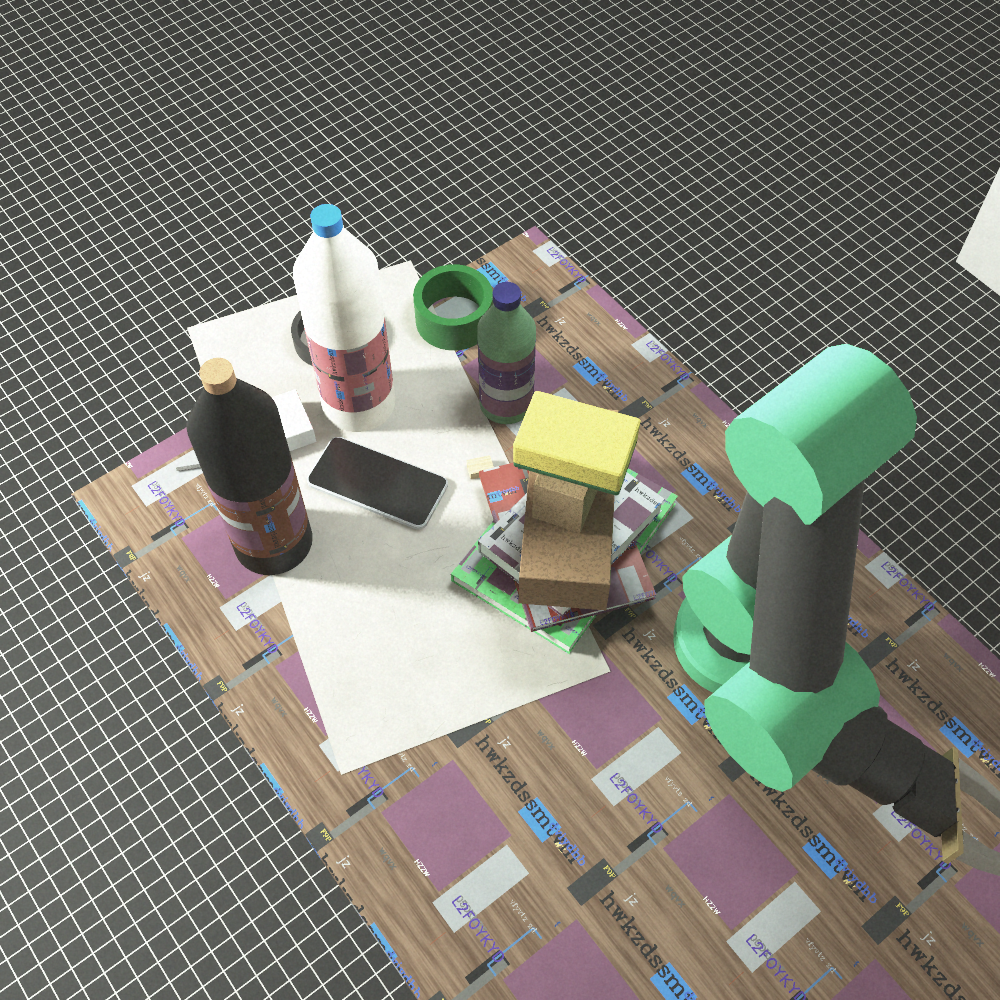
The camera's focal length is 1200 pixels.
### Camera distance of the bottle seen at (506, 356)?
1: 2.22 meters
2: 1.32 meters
2

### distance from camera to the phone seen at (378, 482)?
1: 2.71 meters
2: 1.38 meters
2

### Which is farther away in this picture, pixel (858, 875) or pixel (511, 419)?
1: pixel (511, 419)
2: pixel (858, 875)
1

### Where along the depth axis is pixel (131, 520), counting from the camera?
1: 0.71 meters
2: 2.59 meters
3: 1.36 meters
3

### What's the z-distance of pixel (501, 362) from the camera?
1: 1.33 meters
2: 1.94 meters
1

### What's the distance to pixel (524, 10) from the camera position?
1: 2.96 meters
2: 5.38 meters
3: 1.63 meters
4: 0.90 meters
1

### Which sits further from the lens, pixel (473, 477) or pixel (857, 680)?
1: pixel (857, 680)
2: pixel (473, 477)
2

